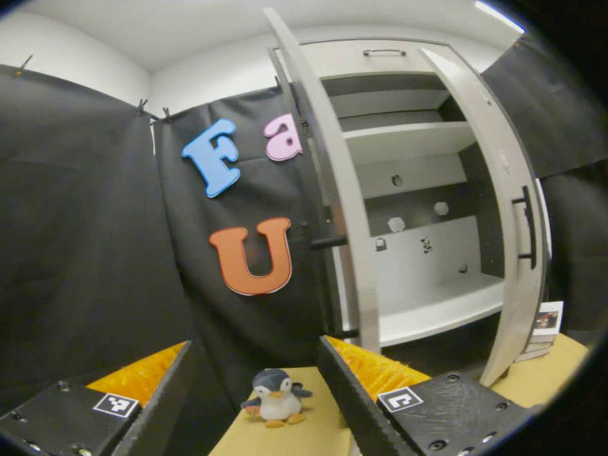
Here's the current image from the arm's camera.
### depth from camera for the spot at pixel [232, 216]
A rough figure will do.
93 centimetres

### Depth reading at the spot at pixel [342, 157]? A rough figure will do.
17 centimetres

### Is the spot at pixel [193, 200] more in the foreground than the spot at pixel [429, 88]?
Nope

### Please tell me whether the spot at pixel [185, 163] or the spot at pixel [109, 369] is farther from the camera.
The spot at pixel [185, 163]

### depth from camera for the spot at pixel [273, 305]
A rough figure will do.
92 centimetres

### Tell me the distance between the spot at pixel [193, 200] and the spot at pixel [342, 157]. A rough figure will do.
89 centimetres

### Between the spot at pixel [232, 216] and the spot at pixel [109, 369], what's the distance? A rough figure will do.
77 centimetres

